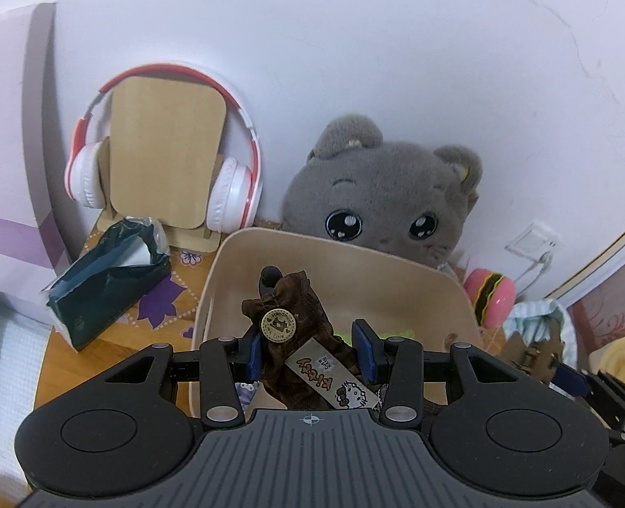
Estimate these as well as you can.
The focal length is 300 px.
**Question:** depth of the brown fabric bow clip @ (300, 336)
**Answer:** 0.132 meters from the camera.

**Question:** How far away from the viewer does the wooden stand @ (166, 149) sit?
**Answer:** 0.296 meters, roughly.

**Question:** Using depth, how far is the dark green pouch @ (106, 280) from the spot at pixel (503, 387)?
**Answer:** Best guess: 0.330 meters.

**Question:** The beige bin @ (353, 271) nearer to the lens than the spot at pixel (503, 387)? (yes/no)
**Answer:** no

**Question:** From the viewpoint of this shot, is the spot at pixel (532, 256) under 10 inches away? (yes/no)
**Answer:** no

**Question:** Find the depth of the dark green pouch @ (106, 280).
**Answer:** Around 0.261 meters.

